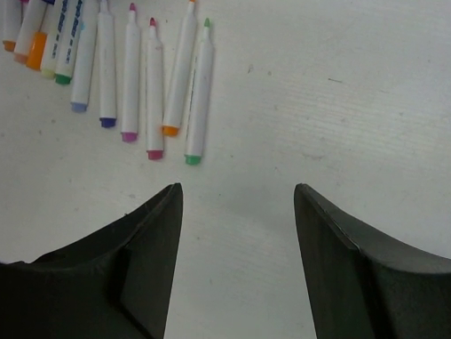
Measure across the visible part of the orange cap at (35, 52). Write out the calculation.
Real size ≈ 3.2 cm
Edge pixels: (32, 69), (40, 32)
Apparent size = √((40 - 32)² + (69 - 32)²) = 38 px
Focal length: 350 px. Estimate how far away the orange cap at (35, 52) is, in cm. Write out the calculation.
Depth = focal length × real size / apparent size = 350 × 3.2 / 38 = 29.5 cm
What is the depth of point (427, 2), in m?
0.249
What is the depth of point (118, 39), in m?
0.287
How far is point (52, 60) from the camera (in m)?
0.286
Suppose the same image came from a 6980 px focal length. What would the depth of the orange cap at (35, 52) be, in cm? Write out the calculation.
Depth = focal length × real size / apparent size = 6980 × 3.2 / 38 = 587.8 cm
